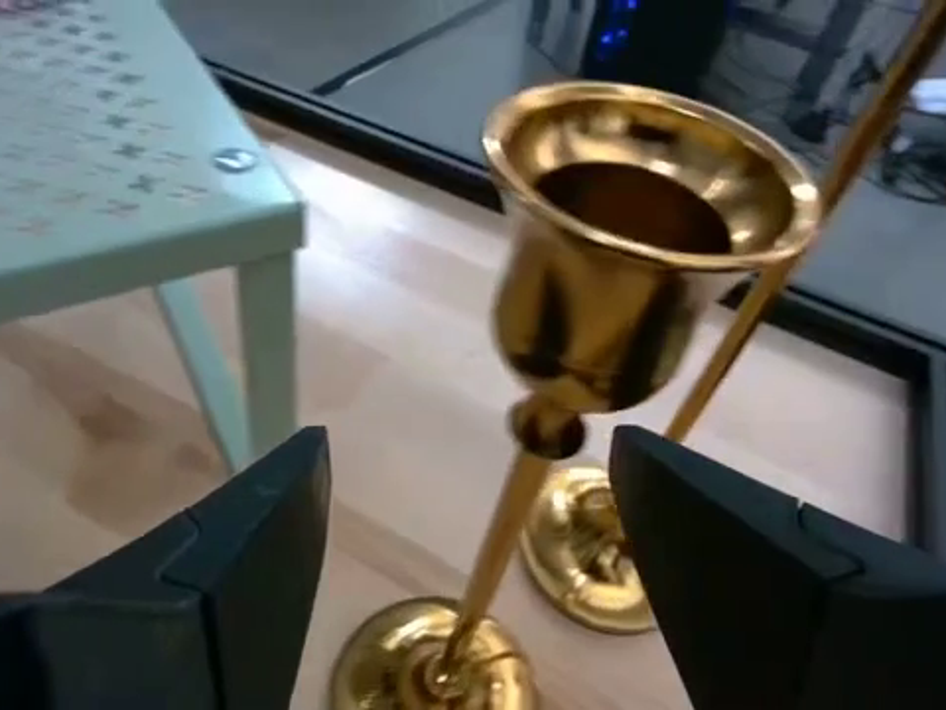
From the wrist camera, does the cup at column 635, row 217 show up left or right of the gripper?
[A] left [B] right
B
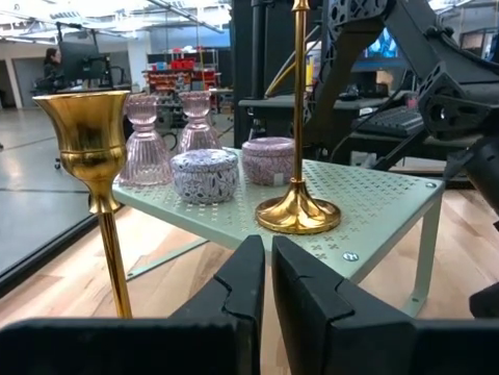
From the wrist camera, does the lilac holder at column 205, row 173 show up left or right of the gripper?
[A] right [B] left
B
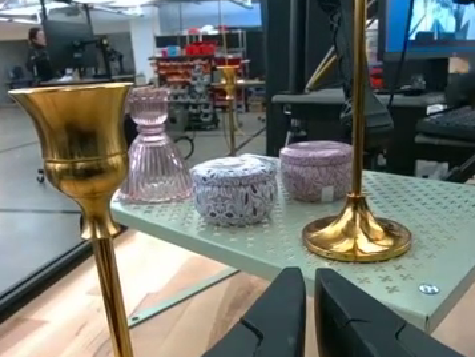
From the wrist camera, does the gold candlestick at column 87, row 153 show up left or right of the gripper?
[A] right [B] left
B
